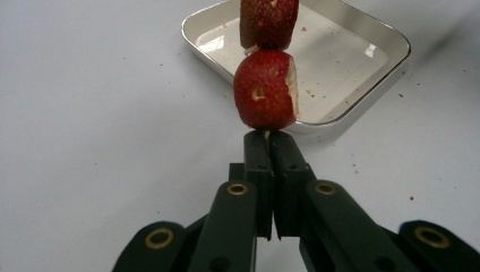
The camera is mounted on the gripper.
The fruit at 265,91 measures 2.3 cm across.
